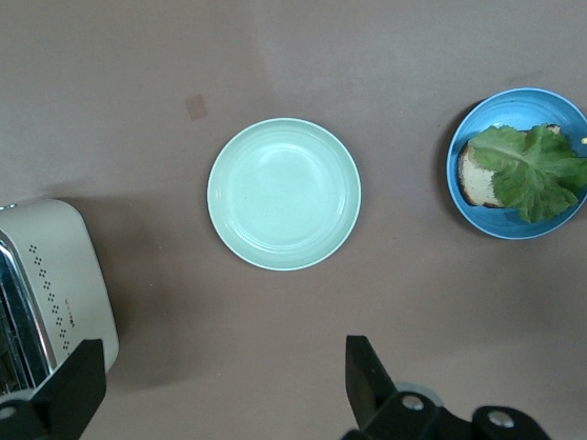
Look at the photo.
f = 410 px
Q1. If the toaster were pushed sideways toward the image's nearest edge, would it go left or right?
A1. Left

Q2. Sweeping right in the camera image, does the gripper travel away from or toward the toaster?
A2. Away from

